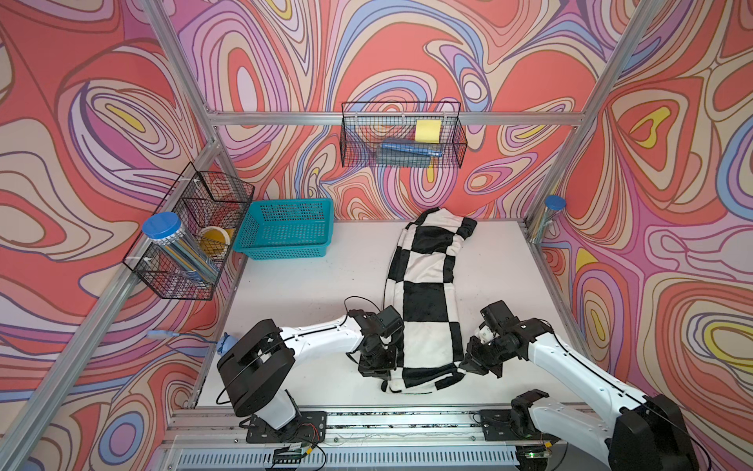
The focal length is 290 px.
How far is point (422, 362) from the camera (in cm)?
86.1
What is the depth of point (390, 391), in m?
0.78
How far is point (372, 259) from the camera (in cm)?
110.5
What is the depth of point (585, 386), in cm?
47.7
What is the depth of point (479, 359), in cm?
71.8
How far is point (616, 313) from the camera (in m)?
0.82
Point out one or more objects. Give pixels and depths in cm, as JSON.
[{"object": "teal plastic basket", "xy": [307, 231], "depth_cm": 119.4}]
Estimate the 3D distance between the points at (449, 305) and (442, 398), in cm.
28.8
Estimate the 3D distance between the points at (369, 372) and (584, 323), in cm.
73.6
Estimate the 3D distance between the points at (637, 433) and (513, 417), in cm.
32.1
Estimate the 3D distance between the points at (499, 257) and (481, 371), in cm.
50.7
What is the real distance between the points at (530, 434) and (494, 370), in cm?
15.9
